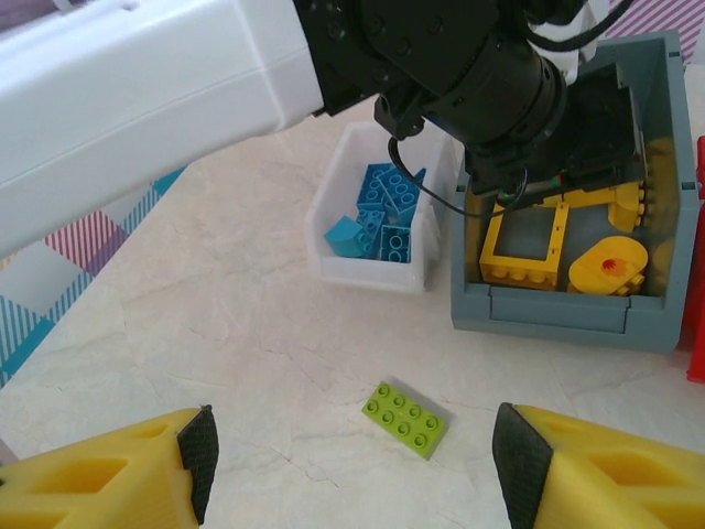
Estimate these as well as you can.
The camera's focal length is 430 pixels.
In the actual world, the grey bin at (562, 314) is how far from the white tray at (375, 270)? around 16.5 cm
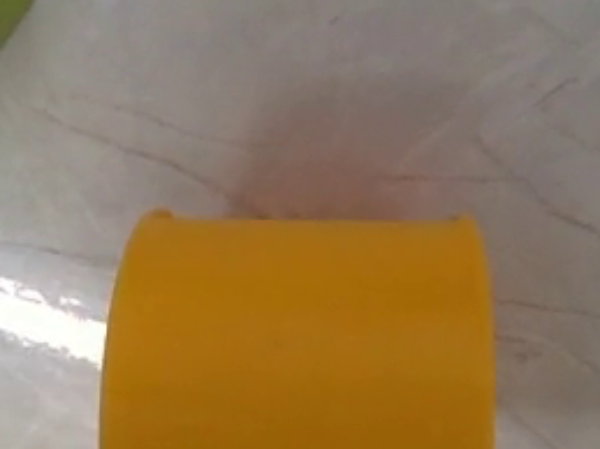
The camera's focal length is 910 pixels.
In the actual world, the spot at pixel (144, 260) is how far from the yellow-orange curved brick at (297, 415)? around 2.0 cm
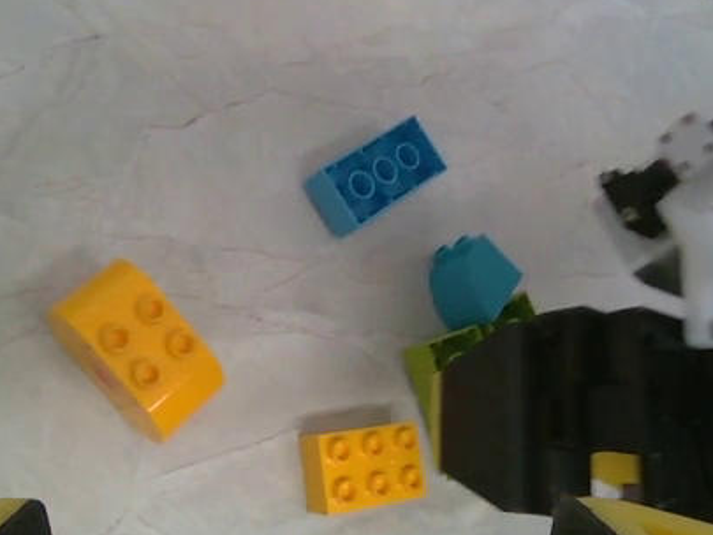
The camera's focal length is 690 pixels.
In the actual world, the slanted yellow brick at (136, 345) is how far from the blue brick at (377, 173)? around 15.0 cm
